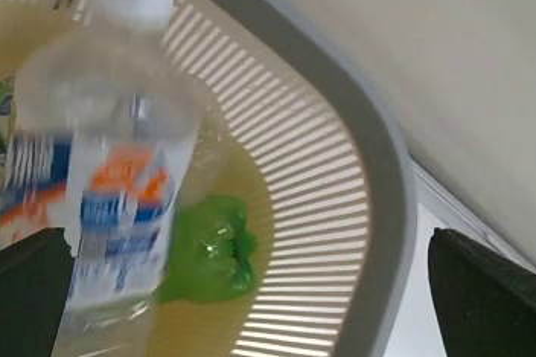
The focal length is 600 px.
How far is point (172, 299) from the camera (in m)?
0.33
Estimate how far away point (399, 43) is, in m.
0.57
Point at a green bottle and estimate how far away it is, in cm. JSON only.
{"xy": [209, 252], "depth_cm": 32.1}
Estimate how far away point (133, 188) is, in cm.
25.4
